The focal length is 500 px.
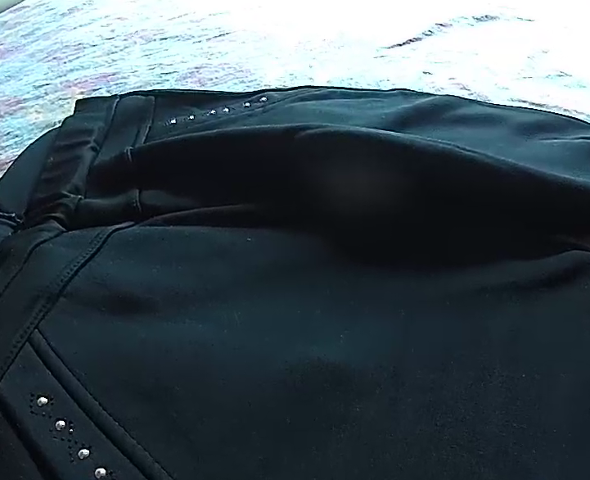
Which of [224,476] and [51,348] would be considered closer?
[224,476]

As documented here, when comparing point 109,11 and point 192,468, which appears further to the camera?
point 109,11

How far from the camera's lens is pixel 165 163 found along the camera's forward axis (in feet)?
1.076

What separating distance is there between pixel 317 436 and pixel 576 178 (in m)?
0.246

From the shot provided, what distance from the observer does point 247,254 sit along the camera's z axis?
27.5 centimetres

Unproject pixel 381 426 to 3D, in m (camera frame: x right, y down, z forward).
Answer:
(0.036, 0.076, 0.195)

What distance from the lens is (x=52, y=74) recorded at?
1.902 feet

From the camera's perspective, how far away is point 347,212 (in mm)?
296

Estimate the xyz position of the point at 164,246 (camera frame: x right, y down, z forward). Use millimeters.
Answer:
(-73, 2, 277)

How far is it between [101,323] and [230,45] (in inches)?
18.16

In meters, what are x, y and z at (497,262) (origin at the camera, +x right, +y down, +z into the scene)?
(0.112, 0.009, 0.264)

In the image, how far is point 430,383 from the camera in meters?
0.211

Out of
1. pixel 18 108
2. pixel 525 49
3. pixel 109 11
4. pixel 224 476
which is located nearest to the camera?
pixel 224 476

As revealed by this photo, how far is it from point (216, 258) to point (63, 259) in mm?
90

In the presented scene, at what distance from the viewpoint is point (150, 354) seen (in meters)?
0.221

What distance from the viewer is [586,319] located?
0.233 meters

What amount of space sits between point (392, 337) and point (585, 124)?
13.96 inches

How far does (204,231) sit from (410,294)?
12.2cm

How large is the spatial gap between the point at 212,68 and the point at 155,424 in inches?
16.98

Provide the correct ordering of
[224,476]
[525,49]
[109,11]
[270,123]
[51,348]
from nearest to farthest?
[224,476], [51,348], [270,123], [525,49], [109,11]

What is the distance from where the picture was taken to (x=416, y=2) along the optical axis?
0.797m

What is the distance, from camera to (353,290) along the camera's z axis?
252 millimetres

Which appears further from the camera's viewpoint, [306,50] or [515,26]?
[515,26]
